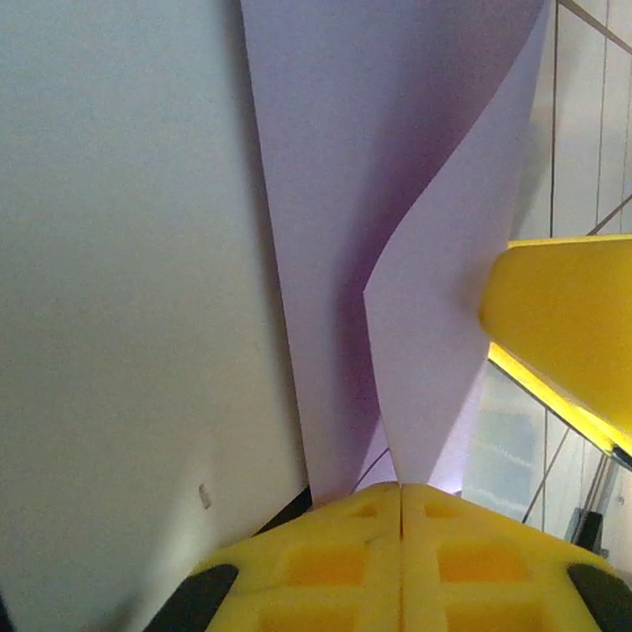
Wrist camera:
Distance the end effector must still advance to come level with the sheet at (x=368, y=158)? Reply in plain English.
The approach-axis offset between the TCP and the sheet at (x=368, y=158) is 25 mm.

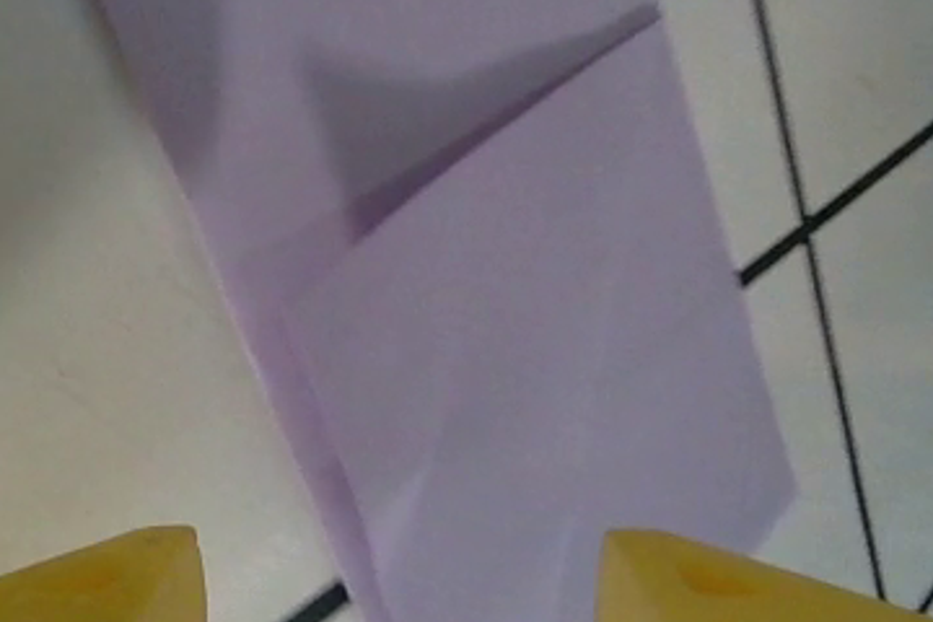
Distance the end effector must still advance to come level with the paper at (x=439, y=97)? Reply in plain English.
The approach-axis offset between the TCP and the paper at (x=439, y=97) is 63 mm.

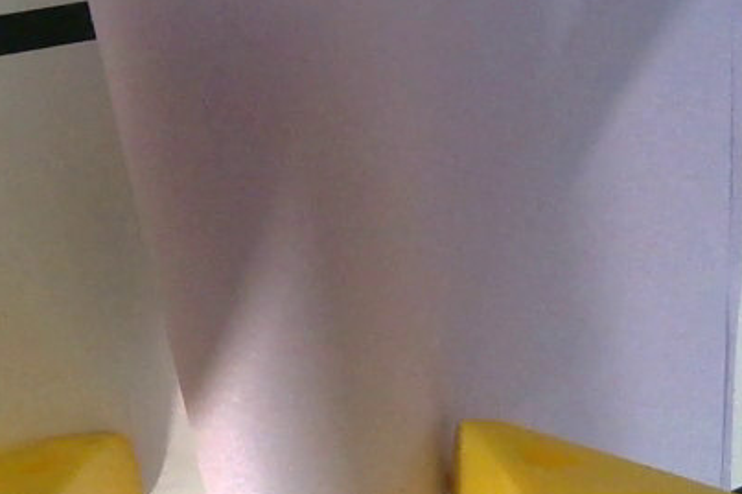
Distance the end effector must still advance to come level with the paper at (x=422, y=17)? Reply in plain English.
The approach-axis offset between the TCP and the paper at (x=422, y=17) is 15 mm.

